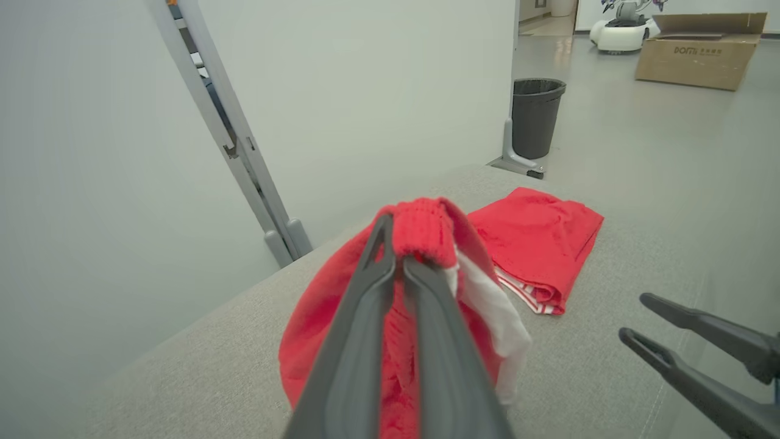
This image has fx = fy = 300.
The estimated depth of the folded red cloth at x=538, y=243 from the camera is 43.7 centimeters.
